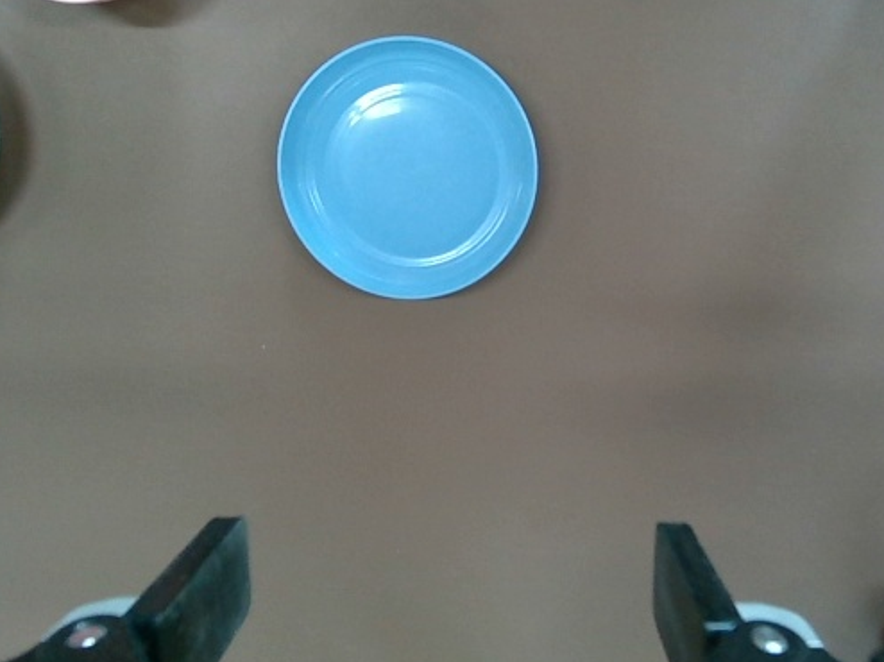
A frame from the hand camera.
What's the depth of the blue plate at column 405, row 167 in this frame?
Approx. 54.9 cm.
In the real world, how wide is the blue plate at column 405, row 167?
Approx. 20.3 cm.
